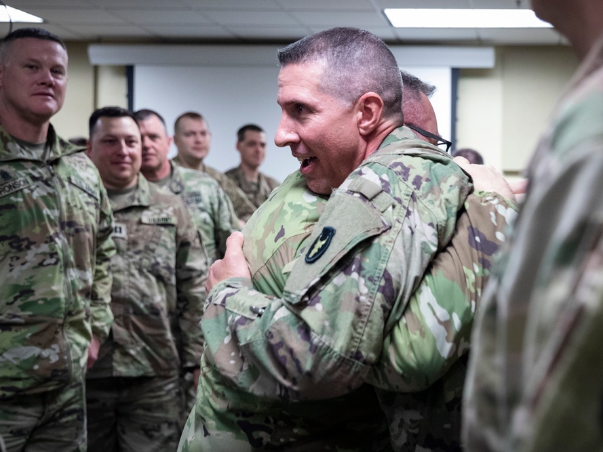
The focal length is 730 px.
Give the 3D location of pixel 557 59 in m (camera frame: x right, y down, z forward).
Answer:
(2.90, -1.89, 8.28)

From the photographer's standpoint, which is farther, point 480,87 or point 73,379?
point 480,87

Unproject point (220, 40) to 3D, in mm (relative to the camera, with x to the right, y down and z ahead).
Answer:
(-936, -2147, 8472)

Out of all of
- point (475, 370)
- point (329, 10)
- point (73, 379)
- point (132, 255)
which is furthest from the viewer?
point (329, 10)

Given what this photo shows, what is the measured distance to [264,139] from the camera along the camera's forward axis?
22.5ft

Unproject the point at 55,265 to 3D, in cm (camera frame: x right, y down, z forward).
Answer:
(-86, 14, 257)

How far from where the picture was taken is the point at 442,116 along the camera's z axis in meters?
8.22

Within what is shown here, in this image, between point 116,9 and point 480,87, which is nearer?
point 116,9

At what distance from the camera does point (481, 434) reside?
650 millimetres

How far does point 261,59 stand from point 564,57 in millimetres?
3441

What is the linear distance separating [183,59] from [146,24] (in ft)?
2.67

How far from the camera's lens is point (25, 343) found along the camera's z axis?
2.48 m

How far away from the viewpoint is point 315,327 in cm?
121

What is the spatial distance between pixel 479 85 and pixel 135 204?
230 inches

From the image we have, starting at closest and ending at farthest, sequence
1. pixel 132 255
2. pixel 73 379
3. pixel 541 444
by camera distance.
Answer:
pixel 541 444 → pixel 73 379 → pixel 132 255

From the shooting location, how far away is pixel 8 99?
2.65 metres

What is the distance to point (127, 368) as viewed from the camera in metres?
3.23

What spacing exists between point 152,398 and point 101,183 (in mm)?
1033

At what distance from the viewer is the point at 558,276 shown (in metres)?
0.57

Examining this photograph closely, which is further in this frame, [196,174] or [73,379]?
[196,174]

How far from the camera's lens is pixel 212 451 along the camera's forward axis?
1478 millimetres

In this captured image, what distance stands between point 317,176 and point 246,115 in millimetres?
7159

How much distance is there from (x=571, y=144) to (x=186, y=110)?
8319 millimetres
